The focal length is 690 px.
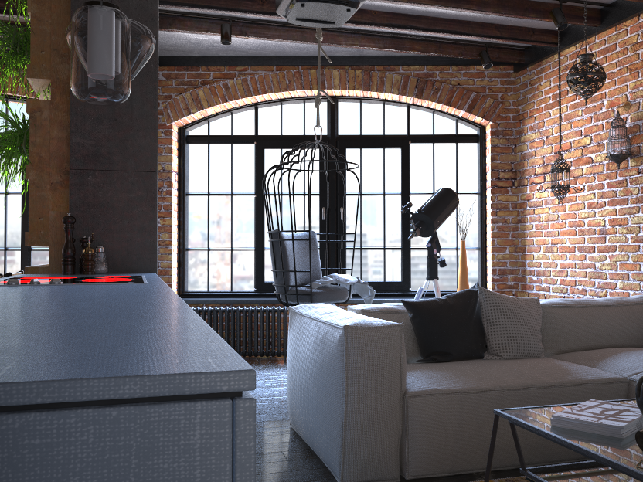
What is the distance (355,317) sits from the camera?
2.95m

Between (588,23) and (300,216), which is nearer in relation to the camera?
(588,23)

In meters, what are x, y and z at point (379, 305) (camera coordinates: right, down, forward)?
(0.31, 0.35, 3.66)

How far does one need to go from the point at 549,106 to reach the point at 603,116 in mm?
722

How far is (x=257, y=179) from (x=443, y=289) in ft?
124

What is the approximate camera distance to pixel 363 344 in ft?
9.00

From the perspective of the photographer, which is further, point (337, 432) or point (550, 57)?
point (550, 57)

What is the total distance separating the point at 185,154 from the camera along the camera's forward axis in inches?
257

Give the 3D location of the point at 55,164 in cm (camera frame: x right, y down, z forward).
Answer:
(-132, -38, 345)

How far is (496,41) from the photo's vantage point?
574cm

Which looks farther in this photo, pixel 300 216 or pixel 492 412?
pixel 300 216

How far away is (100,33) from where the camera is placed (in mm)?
2314

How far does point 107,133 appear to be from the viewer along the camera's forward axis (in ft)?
11.1

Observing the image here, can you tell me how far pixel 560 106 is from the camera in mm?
5060

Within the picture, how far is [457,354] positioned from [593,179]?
2430 millimetres

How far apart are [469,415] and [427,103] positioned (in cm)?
398

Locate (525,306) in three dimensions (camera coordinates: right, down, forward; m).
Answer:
(1.08, 0.35, 3.60)

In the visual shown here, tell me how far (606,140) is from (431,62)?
185 cm

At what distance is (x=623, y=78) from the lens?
478 centimetres

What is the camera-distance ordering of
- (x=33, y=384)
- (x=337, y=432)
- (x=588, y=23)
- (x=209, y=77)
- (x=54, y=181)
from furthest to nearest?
1. (x=209, y=77)
2. (x=588, y=23)
3. (x=54, y=181)
4. (x=337, y=432)
5. (x=33, y=384)

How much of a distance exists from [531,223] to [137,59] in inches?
158

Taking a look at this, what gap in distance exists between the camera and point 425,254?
4355 centimetres

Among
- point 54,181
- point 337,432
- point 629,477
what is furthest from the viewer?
point 54,181
